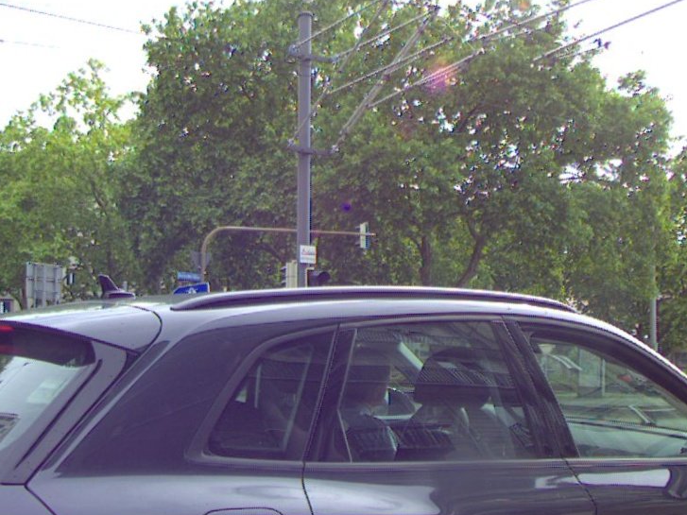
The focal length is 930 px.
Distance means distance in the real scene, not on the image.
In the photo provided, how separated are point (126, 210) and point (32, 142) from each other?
432 inches

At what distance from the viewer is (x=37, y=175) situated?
2117 inches

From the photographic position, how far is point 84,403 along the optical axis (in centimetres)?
209

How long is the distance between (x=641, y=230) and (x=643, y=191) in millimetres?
2261

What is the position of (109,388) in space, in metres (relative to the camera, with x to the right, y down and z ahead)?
(-0.54, 0.29, 2.10)

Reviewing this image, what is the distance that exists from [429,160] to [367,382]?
34468 mm

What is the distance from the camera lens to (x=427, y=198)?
36.6m

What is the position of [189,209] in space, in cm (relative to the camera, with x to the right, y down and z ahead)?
(-737, -218, 4390)

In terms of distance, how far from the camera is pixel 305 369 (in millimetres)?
2489

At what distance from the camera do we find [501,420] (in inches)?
112

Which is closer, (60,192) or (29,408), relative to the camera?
(29,408)

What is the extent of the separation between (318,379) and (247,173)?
139 feet

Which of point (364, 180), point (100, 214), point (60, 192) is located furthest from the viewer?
point (60, 192)

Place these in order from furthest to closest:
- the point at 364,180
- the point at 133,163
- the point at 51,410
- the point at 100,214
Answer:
the point at 100,214, the point at 133,163, the point at 364,180, the point at 51,410

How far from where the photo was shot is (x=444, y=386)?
2948 mm

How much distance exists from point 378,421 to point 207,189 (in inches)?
1676

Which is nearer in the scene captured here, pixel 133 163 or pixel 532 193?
pixel 532 193

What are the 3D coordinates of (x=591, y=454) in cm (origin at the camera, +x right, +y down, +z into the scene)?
(76, 59, 296)

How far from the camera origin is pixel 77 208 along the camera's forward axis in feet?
187

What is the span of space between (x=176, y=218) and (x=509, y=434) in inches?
1967

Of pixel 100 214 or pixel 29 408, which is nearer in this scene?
pixel 29 408

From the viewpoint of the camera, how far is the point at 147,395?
2.14 meters

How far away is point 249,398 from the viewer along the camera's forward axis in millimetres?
2342
